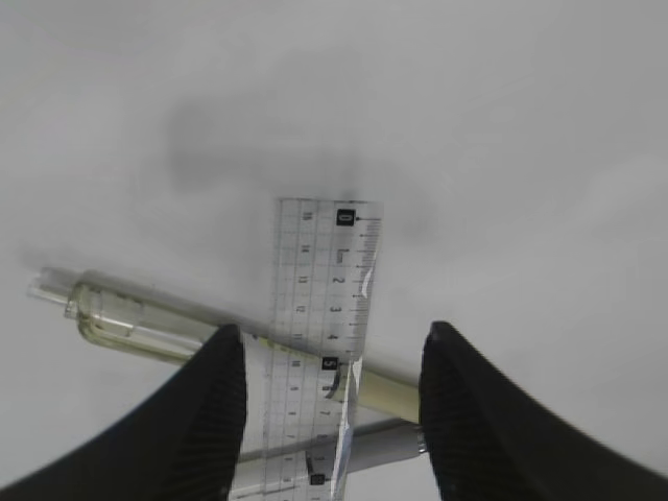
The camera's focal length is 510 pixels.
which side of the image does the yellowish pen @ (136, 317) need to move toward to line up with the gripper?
right

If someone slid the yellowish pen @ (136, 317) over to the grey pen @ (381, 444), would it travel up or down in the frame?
down

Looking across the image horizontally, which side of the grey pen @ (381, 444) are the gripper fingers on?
left

